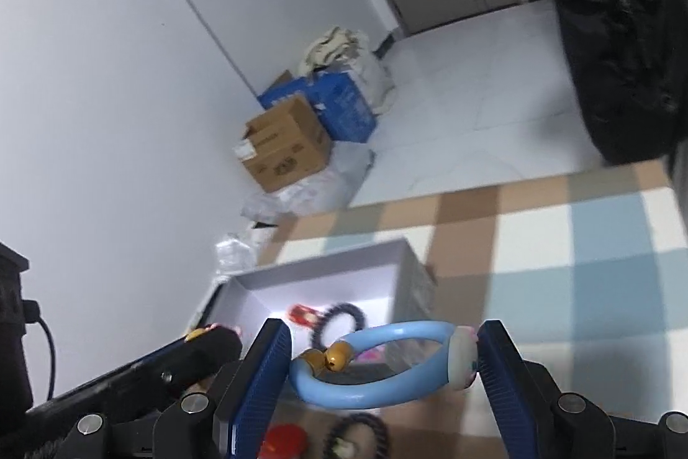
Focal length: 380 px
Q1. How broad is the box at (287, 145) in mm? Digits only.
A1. 287

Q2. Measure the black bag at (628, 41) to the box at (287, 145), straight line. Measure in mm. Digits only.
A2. 1031

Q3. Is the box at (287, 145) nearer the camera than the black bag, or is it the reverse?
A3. black bag

